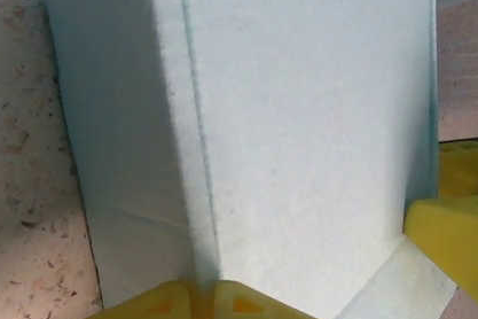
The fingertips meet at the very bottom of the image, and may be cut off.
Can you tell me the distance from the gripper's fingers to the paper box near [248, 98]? 4.5 centimetres
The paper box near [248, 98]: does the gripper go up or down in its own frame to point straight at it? up
